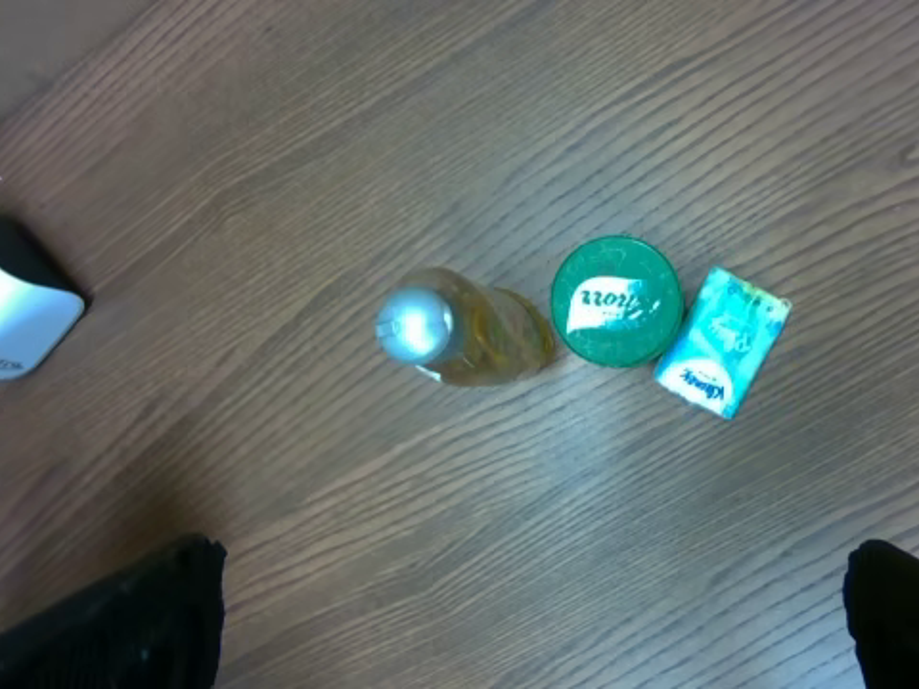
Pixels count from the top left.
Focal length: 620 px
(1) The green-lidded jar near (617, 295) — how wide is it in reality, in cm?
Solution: About 6.3 centimeters
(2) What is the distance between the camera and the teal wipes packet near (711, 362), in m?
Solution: About 0.352 meters
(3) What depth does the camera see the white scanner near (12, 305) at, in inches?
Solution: About 16.2 inches
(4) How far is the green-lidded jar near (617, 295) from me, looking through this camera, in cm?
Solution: About 29.9 centimeters
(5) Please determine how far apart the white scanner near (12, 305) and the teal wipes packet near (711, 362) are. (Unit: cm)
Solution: About 45.6 centimeters
